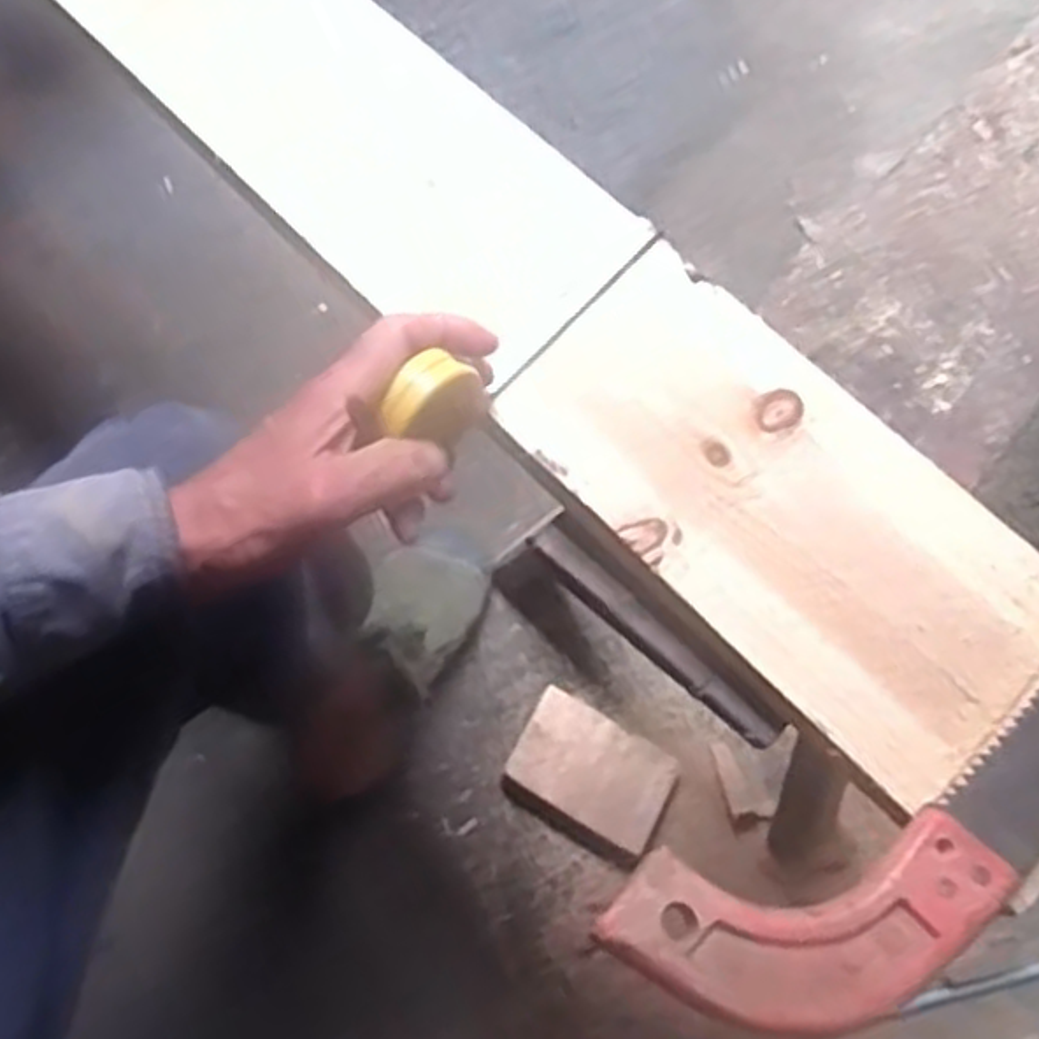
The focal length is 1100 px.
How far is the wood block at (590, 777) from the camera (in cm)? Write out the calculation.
Edges: (520, 736), (662, 819)
Actual size ≈ 13.3 cm
Apparent size = √((662 - 520)² + (819 - 736)²) = 164 px
Depth = focal length × actual size / apparent size = 1100 × 13.3 / 164 = 89.2 cm
